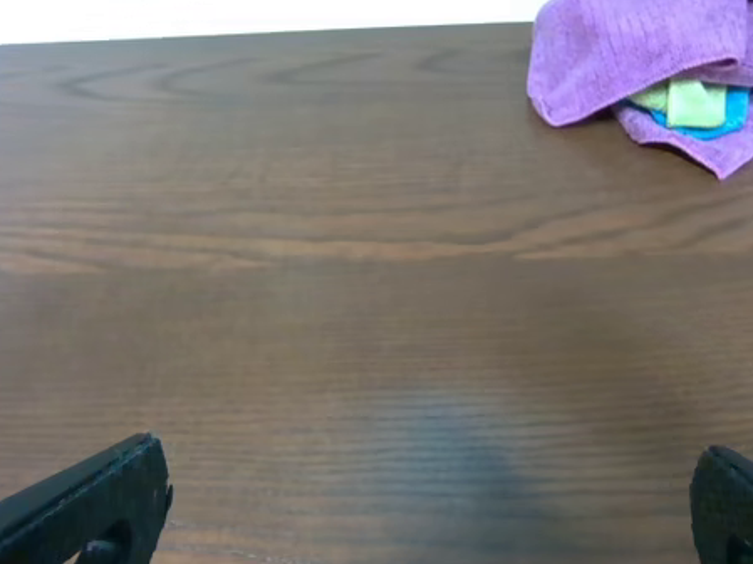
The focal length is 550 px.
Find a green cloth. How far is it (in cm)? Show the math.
Location: (690, 98)
Opposite edges: (677, 79), (677, 126)
Span in pixels = 126 - 79 = 47 px
Physical span ≈ 3.1 cm
Depth = focal length * physical span / span in pixels = 550 * 3.1 / 47 = 36.3 cm
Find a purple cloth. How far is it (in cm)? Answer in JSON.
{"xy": [626, 37], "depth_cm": 38.1}
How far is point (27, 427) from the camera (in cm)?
25.6
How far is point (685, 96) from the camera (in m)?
0.37
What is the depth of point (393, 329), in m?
0.29
